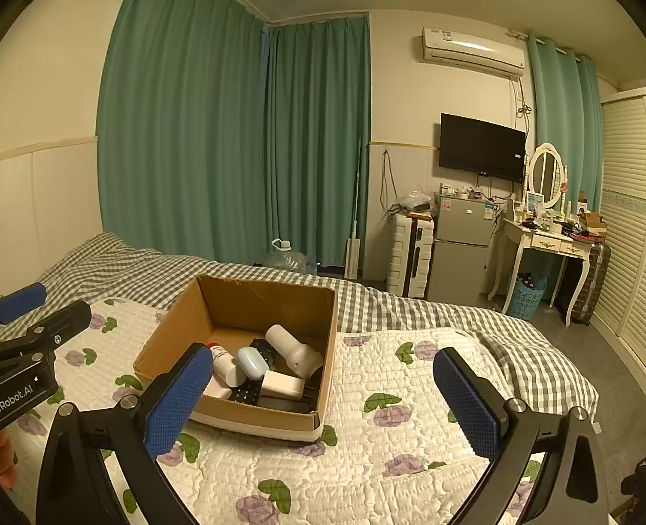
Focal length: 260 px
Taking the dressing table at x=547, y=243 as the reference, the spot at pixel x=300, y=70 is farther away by 0.61 metres.
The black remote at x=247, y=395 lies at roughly 0.31 metres from the camera.
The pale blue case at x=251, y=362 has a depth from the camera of 0.31 metres.
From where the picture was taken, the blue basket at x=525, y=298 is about 1.47 metres away.
